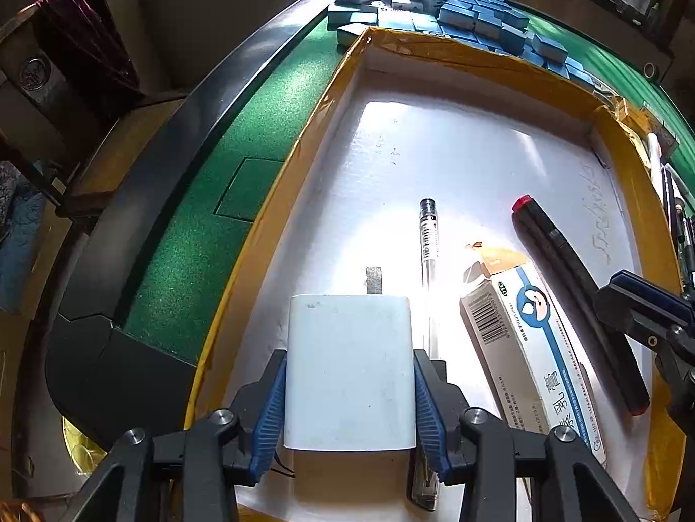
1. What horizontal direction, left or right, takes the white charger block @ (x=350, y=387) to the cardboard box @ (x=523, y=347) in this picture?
Right.
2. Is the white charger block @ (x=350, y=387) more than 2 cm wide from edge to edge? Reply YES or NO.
YES.
